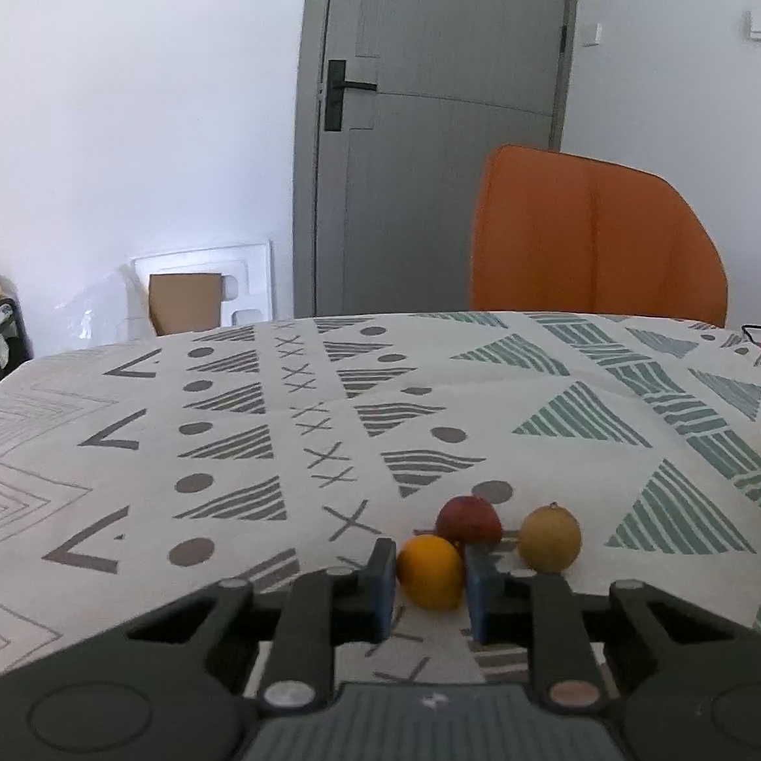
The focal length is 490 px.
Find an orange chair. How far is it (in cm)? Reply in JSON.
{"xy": [595, 236], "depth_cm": 67.2}
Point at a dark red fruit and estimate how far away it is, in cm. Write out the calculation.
Position in the image: (468, 518)
Edges: (435, 523), (499, 519)
Size in pixels = sqrt((499 - 435)^2 + (523 - 519)^2) = 64 px
Real size ≈ 2.2 cm
Distance from the camera = focal length * real size / size in pixels = 490 * 2.2 / 64 = 16.8 cm
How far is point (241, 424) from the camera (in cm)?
23.9
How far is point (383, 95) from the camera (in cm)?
119.7
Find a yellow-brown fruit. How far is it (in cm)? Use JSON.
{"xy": [550, 538], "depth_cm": 17.2}
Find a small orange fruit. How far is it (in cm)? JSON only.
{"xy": [430, 571], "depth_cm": 13.8}
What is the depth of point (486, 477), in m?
0.22
